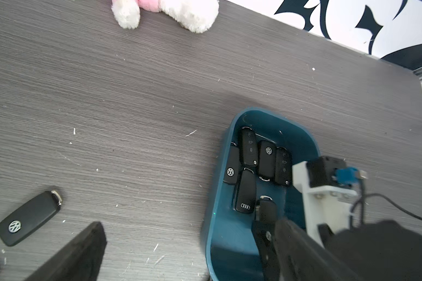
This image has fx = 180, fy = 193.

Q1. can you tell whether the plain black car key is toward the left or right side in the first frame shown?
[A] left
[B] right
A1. A

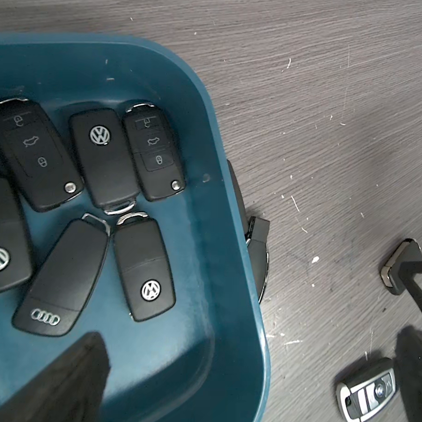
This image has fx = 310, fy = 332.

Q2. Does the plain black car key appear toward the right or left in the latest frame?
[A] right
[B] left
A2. B

